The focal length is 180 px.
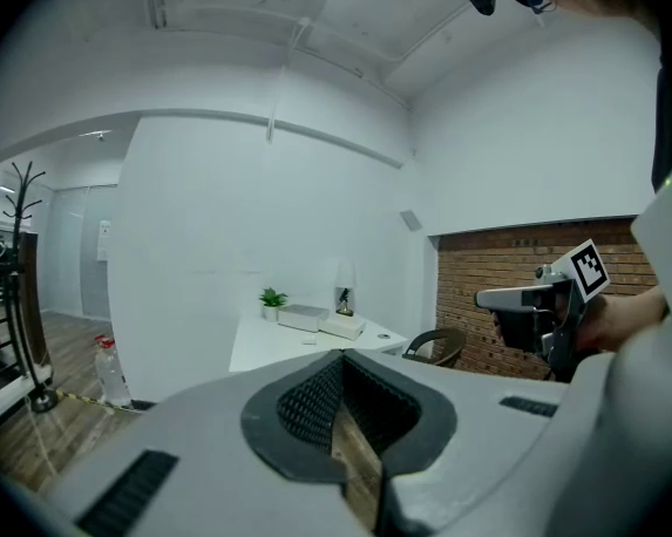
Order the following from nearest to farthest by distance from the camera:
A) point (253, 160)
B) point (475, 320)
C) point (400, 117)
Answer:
point (253, 160) < point (475, 320) < point (400, 117)

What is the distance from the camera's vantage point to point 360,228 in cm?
141.9

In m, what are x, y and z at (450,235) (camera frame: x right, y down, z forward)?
(1.090, -0.314, 1.488)

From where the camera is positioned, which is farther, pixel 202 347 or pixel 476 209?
pixel 476 209

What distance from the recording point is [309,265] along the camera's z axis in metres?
1.243

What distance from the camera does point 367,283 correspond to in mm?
1467

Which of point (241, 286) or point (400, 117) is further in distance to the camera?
point (400, 117)

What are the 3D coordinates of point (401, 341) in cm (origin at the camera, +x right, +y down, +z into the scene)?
(32.7, 37.0, 82.3)

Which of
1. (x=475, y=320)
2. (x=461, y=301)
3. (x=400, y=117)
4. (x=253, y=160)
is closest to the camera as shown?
(x=253, y=160)

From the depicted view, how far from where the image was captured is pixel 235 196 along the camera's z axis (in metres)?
1.008

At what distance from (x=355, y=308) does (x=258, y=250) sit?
86.7 centimetres

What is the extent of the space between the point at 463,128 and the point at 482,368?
2097 millimetres

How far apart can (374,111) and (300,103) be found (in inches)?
30.63

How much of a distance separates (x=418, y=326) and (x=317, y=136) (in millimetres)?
1912

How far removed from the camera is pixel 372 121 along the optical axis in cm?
138.1

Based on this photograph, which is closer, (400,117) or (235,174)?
(235,174)

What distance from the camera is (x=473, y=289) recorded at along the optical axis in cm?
128.9

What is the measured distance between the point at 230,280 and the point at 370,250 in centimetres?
107.5

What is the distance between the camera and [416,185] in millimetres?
1502

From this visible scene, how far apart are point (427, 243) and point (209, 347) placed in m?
1.954

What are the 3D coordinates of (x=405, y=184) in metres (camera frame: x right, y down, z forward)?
(0.683, -0.828, 1.579)

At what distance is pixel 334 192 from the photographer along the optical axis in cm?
131.1

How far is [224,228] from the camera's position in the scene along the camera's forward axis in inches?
39.07
